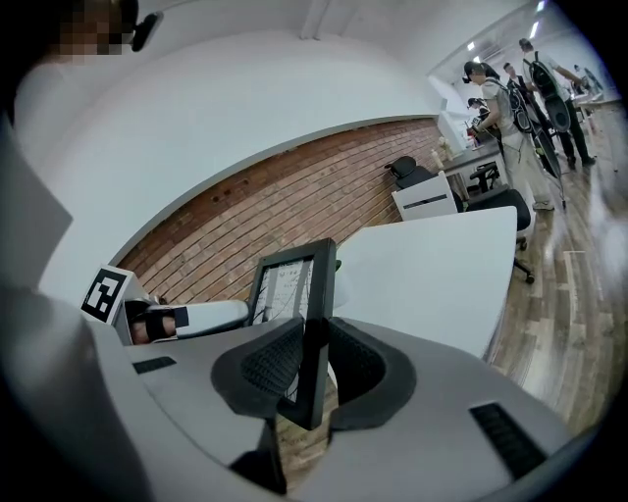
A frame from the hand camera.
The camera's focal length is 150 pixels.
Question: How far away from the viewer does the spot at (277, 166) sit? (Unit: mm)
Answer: 835 millimetres

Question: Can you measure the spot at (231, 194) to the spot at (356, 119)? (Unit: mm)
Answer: 1026 millimetres

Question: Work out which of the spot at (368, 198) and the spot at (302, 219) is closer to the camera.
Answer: The spot at (302, 219)

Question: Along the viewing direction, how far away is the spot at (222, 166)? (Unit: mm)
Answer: 609 millimetres

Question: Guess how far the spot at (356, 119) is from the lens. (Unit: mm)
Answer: 880 millimetres

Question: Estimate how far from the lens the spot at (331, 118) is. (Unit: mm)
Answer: 810 millimetres

